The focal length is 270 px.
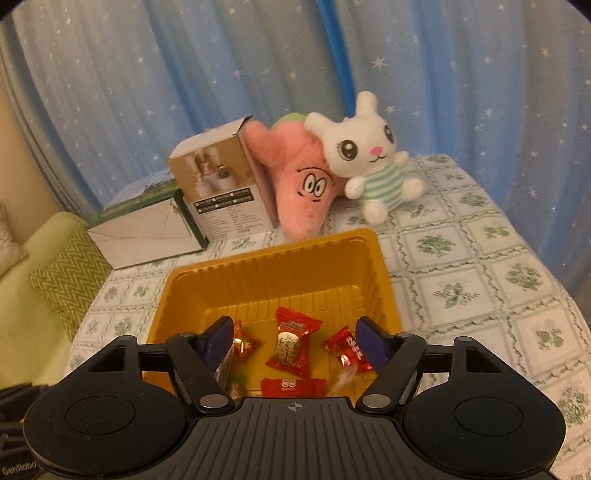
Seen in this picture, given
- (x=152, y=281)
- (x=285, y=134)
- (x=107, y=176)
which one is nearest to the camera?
(x=285, y=134)

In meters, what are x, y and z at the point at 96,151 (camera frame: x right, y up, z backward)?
(-0.836, 0.436, -0.884)

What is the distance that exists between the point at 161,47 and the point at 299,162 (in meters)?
0.592

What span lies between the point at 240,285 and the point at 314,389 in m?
0.165

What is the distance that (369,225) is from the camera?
1.365 feet

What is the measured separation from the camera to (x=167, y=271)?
485 mm

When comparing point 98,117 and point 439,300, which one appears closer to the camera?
point 439,300

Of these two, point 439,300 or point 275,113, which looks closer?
point 439,300

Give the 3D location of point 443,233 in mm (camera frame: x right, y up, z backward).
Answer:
(212, 31, -356)

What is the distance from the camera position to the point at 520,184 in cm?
52.7

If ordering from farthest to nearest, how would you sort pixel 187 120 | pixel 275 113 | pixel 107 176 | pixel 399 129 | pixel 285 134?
pixel 107 176, pixel 187 120, pixel 275 113, pixel 399 129, pixel 285 134

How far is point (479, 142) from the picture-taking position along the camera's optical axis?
51.8 cm

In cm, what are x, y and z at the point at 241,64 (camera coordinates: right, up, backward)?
(-13.0, 46.3, -54.7)

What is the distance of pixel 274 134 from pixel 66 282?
1.109 m

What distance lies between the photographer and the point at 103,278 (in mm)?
1017

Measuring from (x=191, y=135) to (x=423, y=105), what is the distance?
0.632m

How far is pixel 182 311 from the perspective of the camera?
0.338 metres

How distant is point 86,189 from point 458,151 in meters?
1.508

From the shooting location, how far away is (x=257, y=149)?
40.4 cm

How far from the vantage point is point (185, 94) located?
66.0 cm

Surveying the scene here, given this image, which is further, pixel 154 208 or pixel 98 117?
pixel 98 117

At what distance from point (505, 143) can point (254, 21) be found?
25.55 inches

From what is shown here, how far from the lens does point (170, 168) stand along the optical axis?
41.4 centimetres
